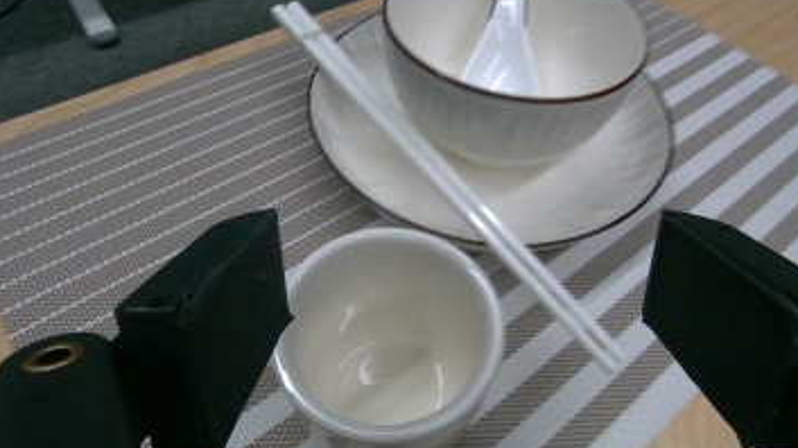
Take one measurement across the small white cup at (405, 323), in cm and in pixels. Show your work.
Real span ~ 6.7 cm
Edge pixels: (308, 421), (471, 258)
Span in pixels = sqrt((471 - 308)**2 + (421 - 258)**2) = 231 px
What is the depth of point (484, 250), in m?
0.21
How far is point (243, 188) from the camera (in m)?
0.24
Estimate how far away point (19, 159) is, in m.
0.24
